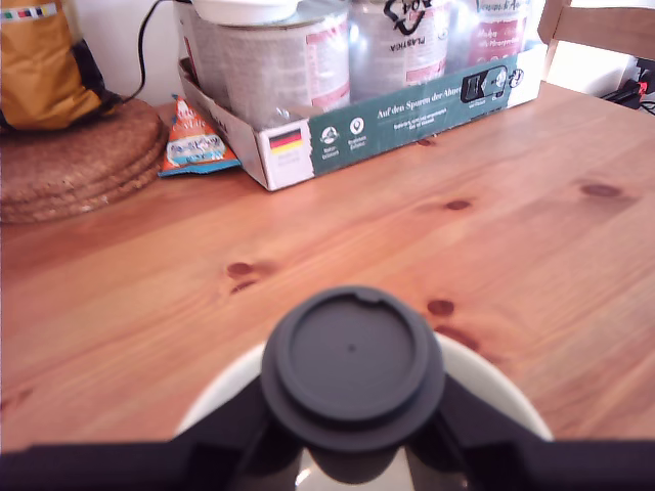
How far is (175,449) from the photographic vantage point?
0.194 ft

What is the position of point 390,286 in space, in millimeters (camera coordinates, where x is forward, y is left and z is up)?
(311, -40, -29)

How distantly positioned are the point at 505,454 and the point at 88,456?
2.07 inches

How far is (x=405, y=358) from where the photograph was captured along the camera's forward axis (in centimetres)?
8.5

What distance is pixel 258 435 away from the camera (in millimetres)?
83

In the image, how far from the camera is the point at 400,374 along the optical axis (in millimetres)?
83

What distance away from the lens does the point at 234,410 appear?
0.091m

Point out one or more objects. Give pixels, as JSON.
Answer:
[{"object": "grey coffee capsule", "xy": [354, 362]}, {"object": "green bowl", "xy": [497, 394]}]

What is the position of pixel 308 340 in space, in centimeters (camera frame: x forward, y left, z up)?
(8.9, 0.4, -1.9)

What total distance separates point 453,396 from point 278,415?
3.6 centimetres

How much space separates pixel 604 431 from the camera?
0.224 metres

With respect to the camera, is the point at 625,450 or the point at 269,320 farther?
the point at 269,320

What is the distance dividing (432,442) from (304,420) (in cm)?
2.7

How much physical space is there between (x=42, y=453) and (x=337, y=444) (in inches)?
1.67

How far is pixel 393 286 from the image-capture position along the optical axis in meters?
0.311

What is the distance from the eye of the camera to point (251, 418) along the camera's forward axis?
0.088 m
